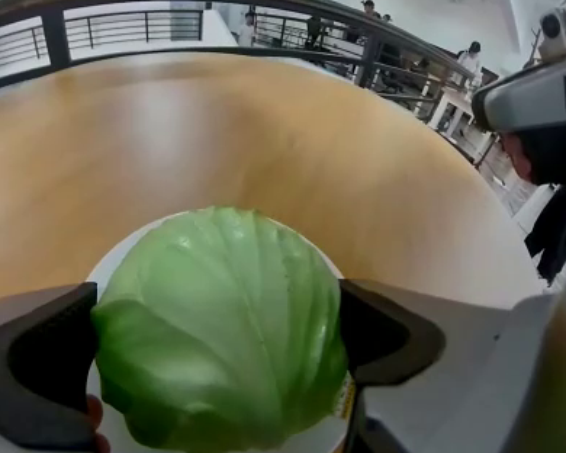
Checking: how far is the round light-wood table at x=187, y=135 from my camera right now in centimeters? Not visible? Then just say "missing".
~20.9 centimeters

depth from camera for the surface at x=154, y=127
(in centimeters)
~20.5 centimeters

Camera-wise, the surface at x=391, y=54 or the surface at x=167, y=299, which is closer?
the surface at x=167, y=299

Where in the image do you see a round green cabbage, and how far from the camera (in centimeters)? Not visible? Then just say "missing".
x=232, y=295, 8.5 centimeters

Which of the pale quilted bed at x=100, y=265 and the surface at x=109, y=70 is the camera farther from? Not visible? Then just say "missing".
missing

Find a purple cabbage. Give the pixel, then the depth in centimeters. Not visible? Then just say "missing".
missing

